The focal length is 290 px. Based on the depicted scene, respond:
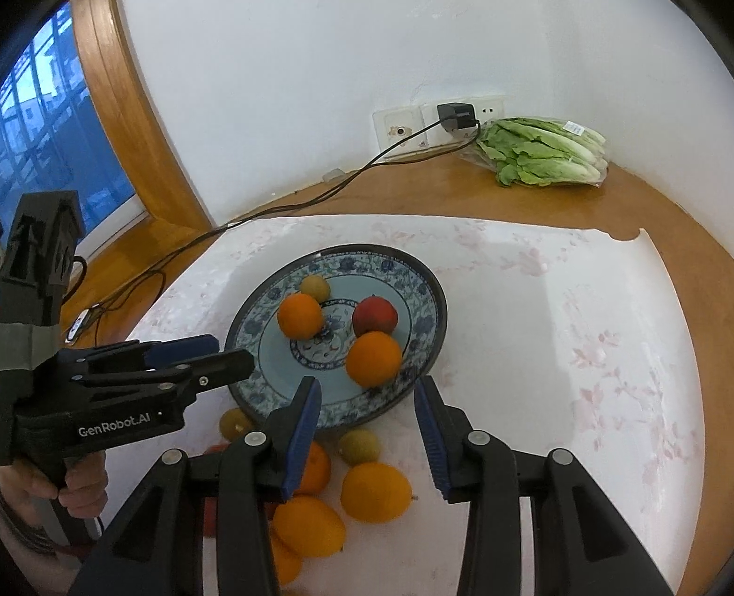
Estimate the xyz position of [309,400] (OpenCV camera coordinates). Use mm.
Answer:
(-21, 37, 100)

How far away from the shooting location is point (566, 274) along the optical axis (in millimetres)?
207

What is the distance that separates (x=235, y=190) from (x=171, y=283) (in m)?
0.193

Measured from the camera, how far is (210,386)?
0.430ft

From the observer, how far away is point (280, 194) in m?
0.476

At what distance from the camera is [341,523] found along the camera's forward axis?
112 mm

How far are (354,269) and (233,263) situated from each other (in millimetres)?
181

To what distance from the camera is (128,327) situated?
331 millimetres

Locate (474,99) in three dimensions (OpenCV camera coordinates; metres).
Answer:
(0.203, -0.378, 0.425)

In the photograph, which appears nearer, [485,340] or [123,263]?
[485,340]

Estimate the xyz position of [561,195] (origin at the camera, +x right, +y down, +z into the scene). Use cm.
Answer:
(25.7, -13.9, 30.1)

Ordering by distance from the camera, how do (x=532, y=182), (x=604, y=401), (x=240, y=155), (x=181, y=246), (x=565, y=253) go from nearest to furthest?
(x=604, y=401), (x=565, y=253), (x=532, y=182), (x=240, y=155), (x=181, y=246)

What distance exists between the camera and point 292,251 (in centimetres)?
33.1

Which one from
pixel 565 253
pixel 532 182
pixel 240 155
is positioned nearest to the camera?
pixel 565 253

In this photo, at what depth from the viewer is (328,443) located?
160mm

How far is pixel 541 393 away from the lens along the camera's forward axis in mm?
149

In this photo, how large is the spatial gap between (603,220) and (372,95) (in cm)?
39.7

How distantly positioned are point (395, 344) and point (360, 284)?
91 millimetres

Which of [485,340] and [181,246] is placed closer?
[485,340]

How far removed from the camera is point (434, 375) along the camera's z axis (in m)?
0.180

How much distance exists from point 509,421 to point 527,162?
34.3 cm

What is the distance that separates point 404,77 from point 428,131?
0.112 meters

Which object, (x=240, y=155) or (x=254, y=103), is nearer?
(x=254, y=103)
